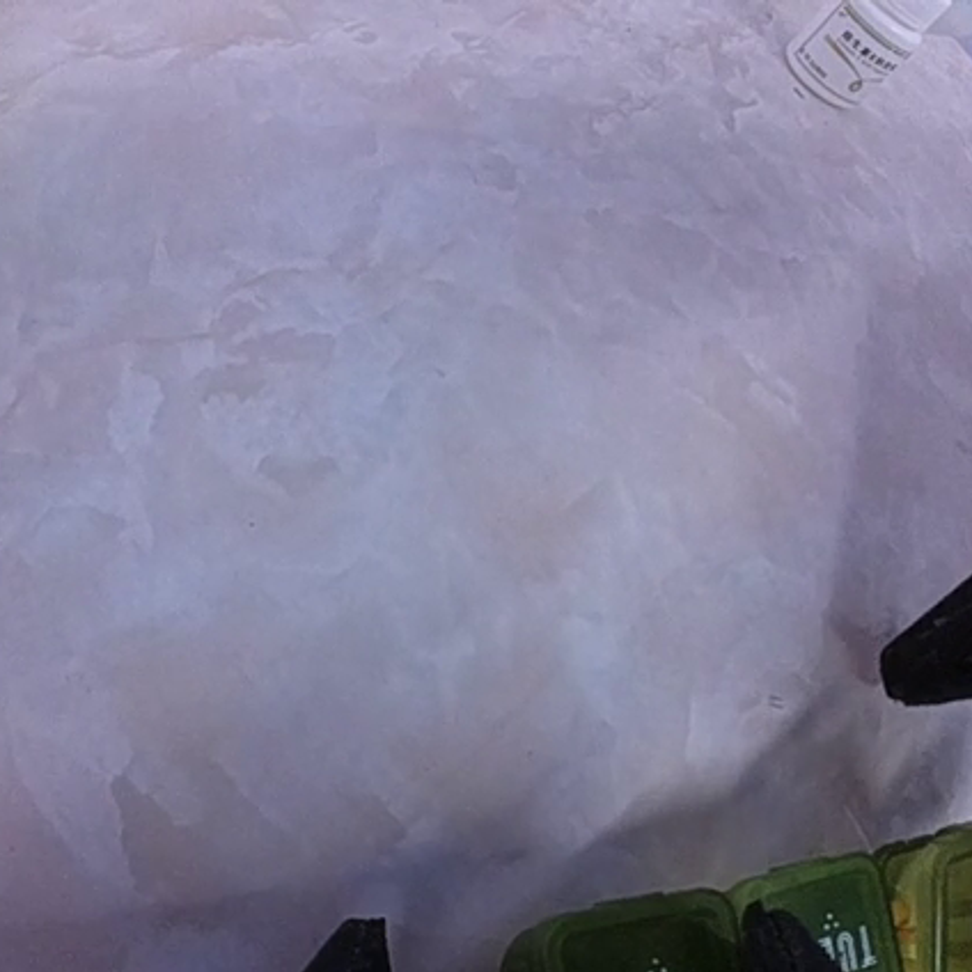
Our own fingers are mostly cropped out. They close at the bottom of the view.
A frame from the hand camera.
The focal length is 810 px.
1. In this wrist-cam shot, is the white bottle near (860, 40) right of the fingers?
Yes.
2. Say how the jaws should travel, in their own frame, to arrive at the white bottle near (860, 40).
Right by 10.2cm; up by 14.4cm; forward by 21.1cm.
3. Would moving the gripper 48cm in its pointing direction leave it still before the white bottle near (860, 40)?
No.
